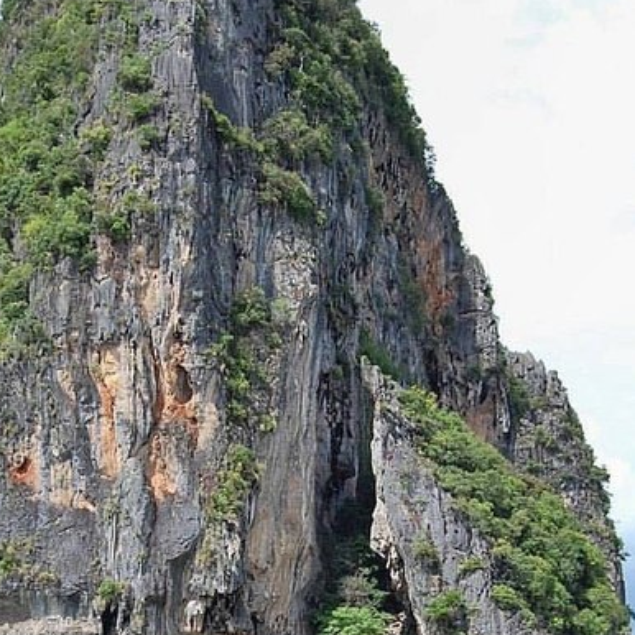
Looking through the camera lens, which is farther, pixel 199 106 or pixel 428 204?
pixel 428 204

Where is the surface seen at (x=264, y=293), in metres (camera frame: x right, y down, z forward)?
(-1.78, -0.79, 43.21)

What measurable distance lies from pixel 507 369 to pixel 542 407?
3.14m

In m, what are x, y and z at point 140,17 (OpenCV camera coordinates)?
(-6.25, -10.61, 45.59)

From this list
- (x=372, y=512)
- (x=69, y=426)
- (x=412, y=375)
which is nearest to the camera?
(x=69, y=426)

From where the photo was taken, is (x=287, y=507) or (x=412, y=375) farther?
(x=412, y=375)

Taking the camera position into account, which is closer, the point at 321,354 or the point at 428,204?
the point at 321,354

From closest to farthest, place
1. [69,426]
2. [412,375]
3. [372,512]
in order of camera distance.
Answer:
1. [69,426]
2. [372,512]
3. [412,375]

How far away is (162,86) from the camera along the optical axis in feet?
142

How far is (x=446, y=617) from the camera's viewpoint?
39847 millimetres

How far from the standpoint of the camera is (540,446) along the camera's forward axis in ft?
218

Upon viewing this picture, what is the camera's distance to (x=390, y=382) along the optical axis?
45583mm

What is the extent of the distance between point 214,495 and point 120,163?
11390mm

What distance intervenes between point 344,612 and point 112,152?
1680 cm

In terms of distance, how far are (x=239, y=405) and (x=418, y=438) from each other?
677 centimetres

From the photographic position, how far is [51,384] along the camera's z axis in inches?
1560

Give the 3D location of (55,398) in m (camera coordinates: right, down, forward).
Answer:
(-8.02, 2.49, 39.42)

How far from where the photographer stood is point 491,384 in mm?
64469

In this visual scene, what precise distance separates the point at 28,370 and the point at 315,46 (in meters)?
19.1

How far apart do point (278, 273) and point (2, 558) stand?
1320 centimetres

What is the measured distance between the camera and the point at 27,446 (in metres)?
39.2

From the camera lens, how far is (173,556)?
125 ft

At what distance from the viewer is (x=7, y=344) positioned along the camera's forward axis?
133 ft
